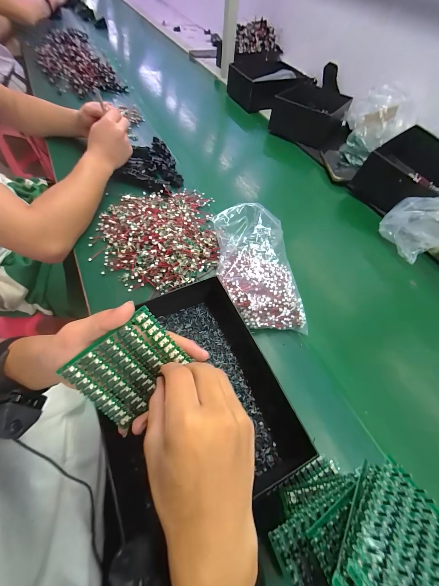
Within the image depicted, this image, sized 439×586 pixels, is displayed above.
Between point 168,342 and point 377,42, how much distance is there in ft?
4.357

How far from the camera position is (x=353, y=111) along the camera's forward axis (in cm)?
74.8

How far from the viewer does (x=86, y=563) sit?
0.290 m

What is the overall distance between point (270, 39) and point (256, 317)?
1292mm

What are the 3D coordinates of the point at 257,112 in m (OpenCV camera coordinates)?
(0.139, -0.659, 0.860)

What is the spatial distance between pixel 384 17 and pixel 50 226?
1.239m

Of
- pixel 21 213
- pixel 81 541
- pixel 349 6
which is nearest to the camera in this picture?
pixel 81 541

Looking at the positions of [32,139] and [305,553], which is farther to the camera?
[32,139]

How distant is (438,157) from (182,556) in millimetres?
827

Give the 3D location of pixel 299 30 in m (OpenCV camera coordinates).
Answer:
(0.328, -1.078, 0.967)

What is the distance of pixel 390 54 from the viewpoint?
0.869 metres

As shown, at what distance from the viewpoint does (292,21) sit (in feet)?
3.142

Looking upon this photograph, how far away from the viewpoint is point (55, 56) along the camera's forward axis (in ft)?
2.913

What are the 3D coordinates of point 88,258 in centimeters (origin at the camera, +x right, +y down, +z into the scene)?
(-24.9, -6.5, 44.7)

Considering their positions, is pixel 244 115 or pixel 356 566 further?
pixel 244 115

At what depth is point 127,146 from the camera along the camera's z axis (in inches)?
20.48

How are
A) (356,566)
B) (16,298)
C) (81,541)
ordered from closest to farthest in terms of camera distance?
(356,566)
(81,541)
(16,298)

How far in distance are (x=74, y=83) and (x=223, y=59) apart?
0.664 metres

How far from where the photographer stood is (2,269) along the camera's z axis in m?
0.569

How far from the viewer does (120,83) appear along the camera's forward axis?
2.673 ft

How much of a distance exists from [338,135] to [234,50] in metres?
0.614

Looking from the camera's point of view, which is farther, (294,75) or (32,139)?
(32,139)

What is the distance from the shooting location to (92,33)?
1273mm
